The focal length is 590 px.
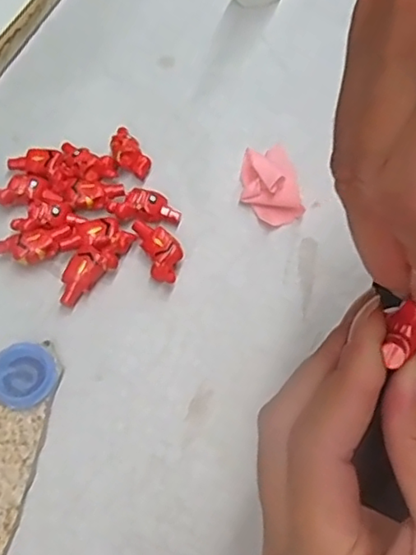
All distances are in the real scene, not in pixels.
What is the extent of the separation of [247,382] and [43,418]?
0.092 m

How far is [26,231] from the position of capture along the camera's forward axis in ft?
0.978

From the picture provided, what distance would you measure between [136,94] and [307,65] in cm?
11.0

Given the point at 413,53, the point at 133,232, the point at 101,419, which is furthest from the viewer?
the point at 133,232

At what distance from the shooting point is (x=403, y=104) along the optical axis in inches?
4.84

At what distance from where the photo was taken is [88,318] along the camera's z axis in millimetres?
287

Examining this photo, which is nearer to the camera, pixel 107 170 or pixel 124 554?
pixel 124 554

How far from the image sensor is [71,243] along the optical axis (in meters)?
0.295

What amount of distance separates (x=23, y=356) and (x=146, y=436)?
0.068 metres

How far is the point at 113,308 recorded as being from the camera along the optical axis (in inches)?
11.44

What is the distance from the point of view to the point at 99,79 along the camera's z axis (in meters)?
0.364

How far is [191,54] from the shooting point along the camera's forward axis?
1.248 feet

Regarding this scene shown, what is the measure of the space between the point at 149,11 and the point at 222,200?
6.58 inches

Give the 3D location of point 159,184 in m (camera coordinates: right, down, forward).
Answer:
(-0.027, -0.052, 0.329)

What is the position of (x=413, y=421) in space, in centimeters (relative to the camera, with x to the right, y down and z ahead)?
(5.5, 3.8, 16.0)

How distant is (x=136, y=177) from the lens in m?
0.329

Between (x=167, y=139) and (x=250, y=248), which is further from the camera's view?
(x=167, y=139)

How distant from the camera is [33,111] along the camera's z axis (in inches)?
13.79

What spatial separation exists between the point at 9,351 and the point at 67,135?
140 mm

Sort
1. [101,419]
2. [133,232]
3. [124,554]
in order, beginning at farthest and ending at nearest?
[133,232] > [101,419] > [124,554]

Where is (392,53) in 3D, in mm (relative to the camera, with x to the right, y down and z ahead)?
(38, -47, 124)

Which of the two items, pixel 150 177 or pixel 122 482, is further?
pixel 150 177

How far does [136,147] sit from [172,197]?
3.5cm
